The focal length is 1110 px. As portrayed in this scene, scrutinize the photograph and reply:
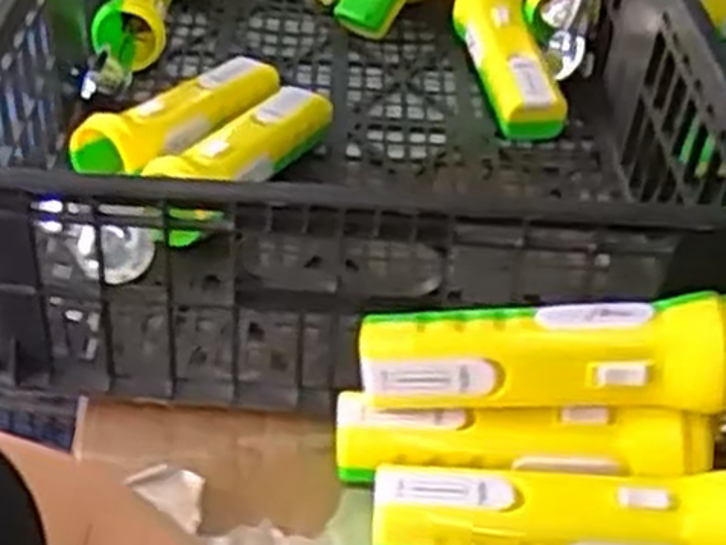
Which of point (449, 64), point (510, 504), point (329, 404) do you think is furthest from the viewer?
point (449, 64)

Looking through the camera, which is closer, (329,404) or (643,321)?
(643,321)

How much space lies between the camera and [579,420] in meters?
0.507

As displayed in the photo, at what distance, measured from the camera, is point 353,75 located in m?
0.770

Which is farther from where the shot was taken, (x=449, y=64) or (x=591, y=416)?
(x=449, y=64)

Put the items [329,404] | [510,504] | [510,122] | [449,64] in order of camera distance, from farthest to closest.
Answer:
[449,64], [510,122], [329,404], [510,504]

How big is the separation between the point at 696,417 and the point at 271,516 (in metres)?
0.189

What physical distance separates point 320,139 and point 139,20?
0.471 feet

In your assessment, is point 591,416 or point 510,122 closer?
point 591,416

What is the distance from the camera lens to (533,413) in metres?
0.510

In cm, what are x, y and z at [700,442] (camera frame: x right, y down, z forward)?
(14.3, 7.3, 49.8)

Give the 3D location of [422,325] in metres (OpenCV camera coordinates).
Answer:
(0.025, 0.023, 0.490)

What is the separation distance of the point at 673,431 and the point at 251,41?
0.431 meters

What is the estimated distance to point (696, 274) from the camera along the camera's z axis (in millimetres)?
489

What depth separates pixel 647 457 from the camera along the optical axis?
0.491m

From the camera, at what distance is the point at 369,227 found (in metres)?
0.476

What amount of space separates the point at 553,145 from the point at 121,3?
0.288 metres

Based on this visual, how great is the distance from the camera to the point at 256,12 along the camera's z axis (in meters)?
0.801

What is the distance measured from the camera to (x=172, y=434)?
1.734 feet

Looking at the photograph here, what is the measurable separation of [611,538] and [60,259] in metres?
0.326

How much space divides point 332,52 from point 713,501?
0.438 m

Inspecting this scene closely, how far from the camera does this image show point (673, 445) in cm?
49.5

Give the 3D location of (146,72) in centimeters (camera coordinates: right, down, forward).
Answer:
(-14.8, -13.7, 74.9)
